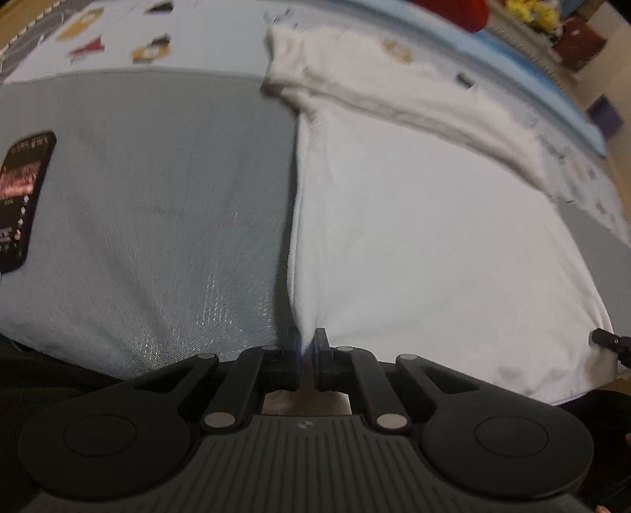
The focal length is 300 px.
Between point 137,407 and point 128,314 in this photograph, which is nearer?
point 137,407

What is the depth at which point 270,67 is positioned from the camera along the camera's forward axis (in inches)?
11.88

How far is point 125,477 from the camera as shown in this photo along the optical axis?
0.117ft

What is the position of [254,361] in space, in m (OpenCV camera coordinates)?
(-0.018, 0.033, 0.094)

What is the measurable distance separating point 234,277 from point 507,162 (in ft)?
1.479

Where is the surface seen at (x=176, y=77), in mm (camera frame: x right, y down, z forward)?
(-162, -232, 283)

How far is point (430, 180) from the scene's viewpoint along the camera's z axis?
30.7cm

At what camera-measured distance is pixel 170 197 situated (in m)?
0.235

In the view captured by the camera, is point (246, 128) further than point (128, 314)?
Yes

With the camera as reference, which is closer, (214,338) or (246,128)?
(214,338)

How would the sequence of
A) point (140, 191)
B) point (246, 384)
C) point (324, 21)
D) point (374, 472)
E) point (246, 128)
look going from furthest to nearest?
point (324, 21), point (246, 128), point (140, 191), point (246, 384), point (374, 472)

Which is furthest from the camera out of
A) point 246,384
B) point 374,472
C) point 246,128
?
point 246,128

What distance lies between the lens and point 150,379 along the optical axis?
0.246 ft

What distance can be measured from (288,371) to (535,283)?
0.373m

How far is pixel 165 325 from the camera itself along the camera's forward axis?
203 mm

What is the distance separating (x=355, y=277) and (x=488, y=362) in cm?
17.0

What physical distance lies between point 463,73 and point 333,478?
750 mm

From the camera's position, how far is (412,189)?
29.5 cm

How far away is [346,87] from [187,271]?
286 mm

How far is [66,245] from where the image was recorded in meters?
0.195

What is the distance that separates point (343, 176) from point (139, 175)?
197mm

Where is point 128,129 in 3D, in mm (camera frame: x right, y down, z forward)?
(-190, -143, 245)

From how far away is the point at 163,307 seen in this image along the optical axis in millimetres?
207
